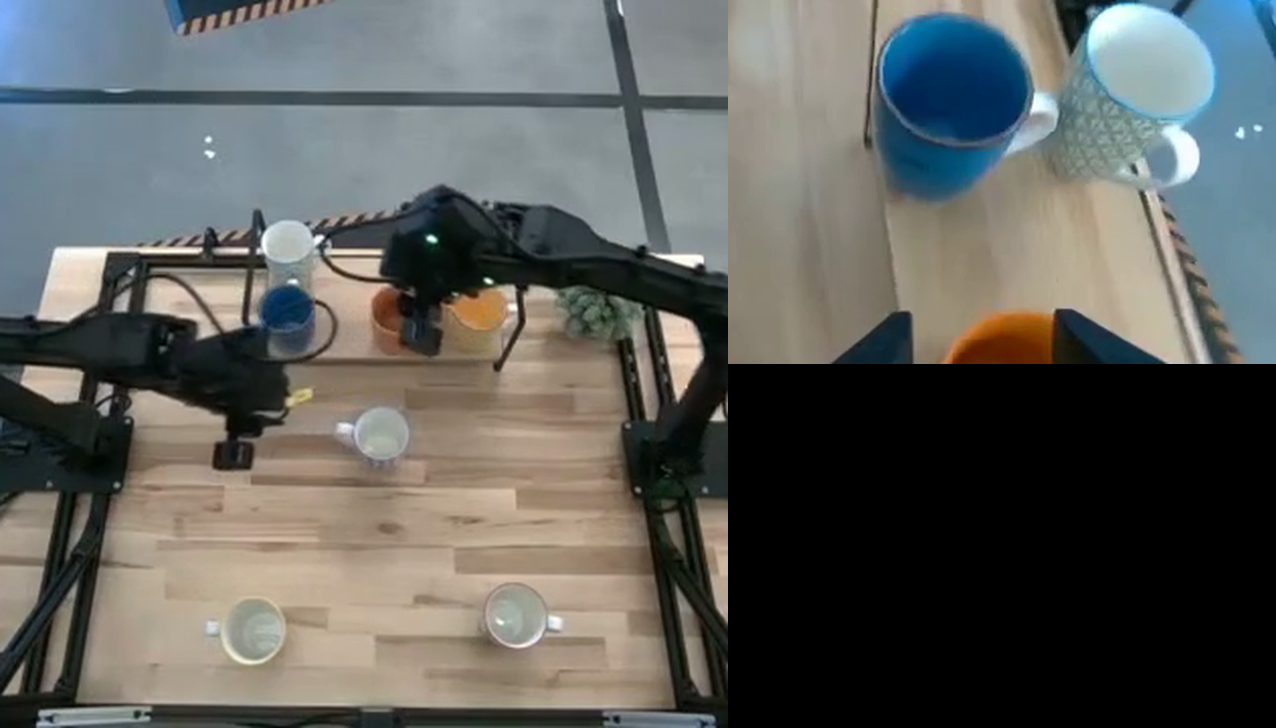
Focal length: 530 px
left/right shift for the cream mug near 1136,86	Right by 0.107 m.
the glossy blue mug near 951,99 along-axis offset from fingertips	0.247 m.
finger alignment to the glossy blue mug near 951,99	Left by 0.001 m and up by 0.023 m.
